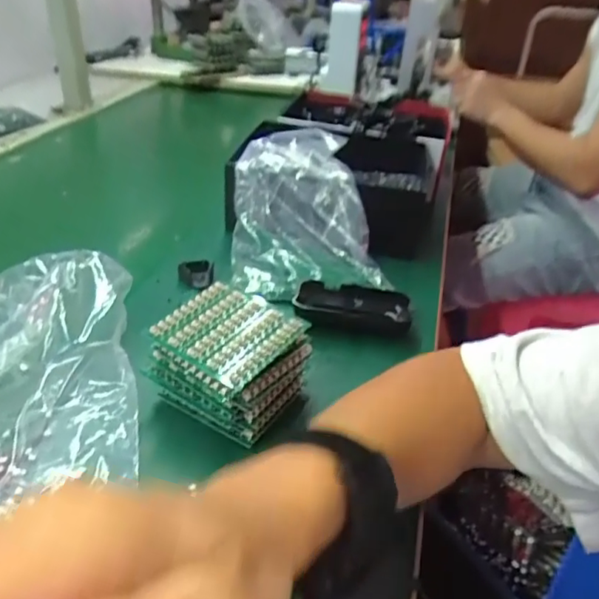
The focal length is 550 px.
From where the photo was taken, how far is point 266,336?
0.388 m

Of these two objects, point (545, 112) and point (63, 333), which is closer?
point (63, 333)

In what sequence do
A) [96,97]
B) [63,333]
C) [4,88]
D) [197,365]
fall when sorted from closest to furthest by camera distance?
[197,365]
[63,333]
[4,88]
[96,97]

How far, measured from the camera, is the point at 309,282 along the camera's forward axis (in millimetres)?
554

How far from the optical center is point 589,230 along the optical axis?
1.050 meters

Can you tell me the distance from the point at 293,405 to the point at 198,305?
0.357 feet

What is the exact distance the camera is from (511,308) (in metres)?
1.147

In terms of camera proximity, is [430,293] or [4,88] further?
[4,88]

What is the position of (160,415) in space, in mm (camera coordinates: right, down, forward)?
(-107, 89, 420)

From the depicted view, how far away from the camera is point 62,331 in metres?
0.414

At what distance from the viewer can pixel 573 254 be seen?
1068 mm

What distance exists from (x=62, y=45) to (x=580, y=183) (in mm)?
1013

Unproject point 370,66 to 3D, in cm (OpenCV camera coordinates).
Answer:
(15.9, -52.4, 123.2)

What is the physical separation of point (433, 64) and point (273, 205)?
0.808m

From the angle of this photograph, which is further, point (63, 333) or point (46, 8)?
point (46, 8)

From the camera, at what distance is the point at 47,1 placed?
101.5 centimetres

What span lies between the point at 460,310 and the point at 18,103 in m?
1.050

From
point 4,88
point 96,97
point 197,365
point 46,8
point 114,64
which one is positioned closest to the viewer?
point 197,365

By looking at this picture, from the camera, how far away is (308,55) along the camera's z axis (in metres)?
1.197

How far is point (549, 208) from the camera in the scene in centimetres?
117.3

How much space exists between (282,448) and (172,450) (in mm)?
213

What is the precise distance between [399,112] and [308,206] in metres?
0.375

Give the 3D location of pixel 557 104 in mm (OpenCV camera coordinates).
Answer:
(673, -509, 1431)
